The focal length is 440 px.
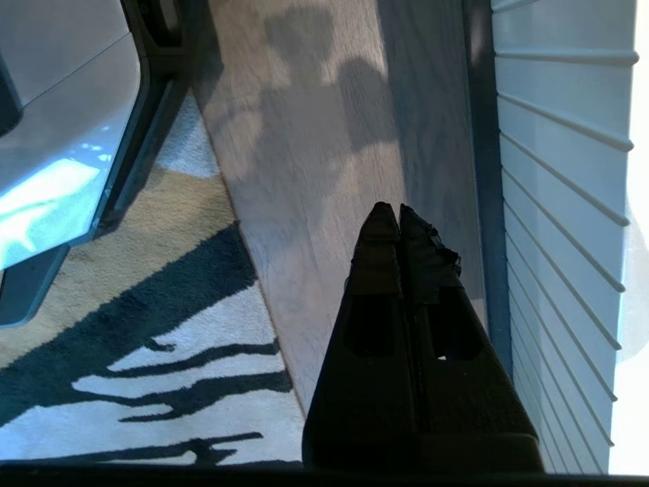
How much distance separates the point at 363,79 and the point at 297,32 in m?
0.089

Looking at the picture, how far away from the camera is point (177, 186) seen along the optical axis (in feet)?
1.907

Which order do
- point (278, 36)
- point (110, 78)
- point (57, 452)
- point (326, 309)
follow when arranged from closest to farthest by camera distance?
point (110, 78) < point (278, 36) < point (326, 309) < point (57, 452)

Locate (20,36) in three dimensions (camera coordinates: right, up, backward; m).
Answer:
(-0.193, 0.132, -0.291)

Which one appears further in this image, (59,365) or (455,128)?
(59,365)

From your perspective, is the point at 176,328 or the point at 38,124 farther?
the point at 176,328

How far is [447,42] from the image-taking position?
0.472 meters

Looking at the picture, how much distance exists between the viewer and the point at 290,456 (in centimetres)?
74.4

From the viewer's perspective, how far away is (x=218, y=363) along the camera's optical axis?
26.92 inches

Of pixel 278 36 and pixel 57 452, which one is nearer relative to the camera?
pixel 278 36

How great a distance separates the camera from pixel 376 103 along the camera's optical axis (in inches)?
20.02

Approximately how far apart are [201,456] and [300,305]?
354 millimetres

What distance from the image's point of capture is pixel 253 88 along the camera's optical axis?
523mm

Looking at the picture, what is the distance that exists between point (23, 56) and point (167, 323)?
44.4 cm

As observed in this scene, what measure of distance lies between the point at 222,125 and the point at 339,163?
15.0 centimetres

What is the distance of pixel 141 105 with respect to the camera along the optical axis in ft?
0.986

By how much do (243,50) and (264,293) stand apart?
31.7cm

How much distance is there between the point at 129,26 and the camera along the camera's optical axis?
0.280 m

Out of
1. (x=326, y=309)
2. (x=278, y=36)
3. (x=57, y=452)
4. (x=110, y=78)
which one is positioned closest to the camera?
(x=110, y=78)

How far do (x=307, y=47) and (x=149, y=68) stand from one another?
24.9 centimetres

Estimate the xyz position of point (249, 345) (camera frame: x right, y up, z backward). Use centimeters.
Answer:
(-11.2, -15.3, -66.5)

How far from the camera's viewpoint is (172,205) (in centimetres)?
59.3

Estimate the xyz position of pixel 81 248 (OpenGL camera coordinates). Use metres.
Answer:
(-0.339, -0.007, -0.633)
